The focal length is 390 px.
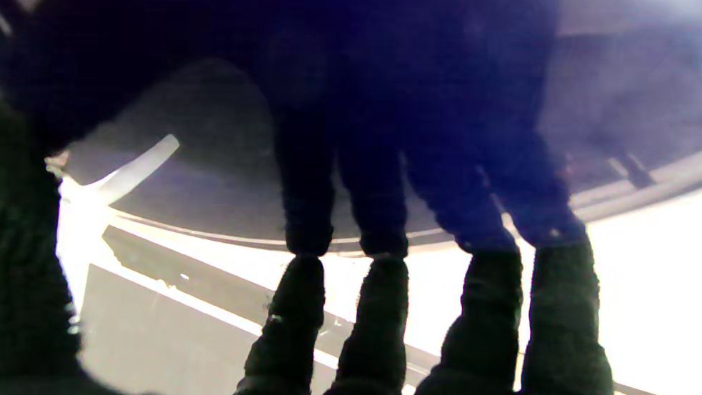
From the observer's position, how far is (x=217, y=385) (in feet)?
1.631

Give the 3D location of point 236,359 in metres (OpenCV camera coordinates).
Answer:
(-0.153, 0.216, 0.508)

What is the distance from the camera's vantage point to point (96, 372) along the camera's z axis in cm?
50.9

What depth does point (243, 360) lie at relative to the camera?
50.7cm

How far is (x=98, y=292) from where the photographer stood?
0.548 m

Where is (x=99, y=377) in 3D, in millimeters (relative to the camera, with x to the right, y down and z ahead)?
(-345, 247, 506)

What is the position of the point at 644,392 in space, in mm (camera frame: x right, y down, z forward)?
(342, 228, 473)

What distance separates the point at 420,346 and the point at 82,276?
1.645 feet

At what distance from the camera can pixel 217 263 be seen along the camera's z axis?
0.542 meters

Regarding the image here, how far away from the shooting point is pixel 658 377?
15.09 inches

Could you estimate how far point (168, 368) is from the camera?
19.95 inches

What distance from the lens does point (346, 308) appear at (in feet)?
1.702

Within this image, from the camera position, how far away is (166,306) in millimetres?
537
